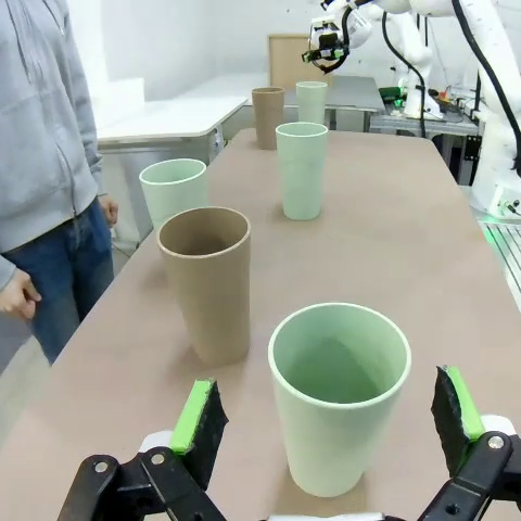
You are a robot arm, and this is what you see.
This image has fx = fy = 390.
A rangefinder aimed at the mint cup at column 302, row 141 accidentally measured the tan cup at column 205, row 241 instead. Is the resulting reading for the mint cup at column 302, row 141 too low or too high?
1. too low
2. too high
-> 1. too low
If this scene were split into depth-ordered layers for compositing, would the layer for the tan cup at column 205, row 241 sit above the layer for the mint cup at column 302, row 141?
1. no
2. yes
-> 2. yes
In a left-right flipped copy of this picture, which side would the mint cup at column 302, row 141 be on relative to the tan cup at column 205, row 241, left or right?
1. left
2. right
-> 1. left
